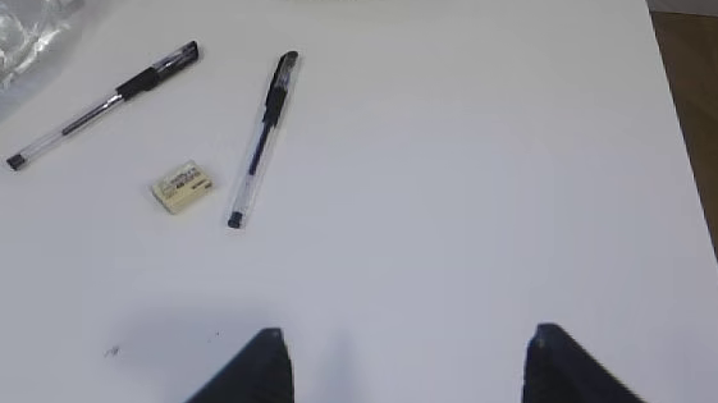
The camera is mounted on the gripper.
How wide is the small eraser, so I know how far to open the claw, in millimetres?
Probably around 23 mm.
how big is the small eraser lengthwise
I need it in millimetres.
Estimated 32 mm.
